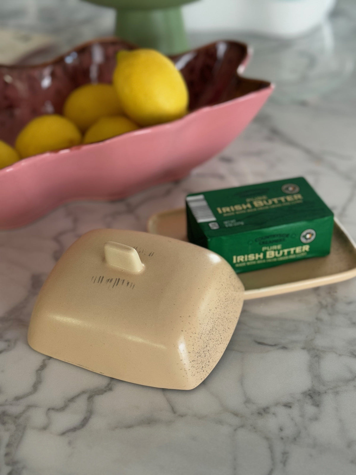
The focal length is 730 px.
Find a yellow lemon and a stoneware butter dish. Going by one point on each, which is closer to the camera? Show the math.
Yellow lemon: pixel (150, 87), depth: about 65.7 cm
Stoneware butter dish: pixel (138, 309), depth: about 51.5 cm
Depths: 51.5 < 65.7
Closer: stoneware butter dish
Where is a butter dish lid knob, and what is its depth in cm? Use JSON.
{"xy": [122, 256], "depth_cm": 53.2}
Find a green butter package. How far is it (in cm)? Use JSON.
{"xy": [261, 223], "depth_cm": 58.0}
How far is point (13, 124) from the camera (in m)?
0.792
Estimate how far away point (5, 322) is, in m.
0.590
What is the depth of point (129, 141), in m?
0.637
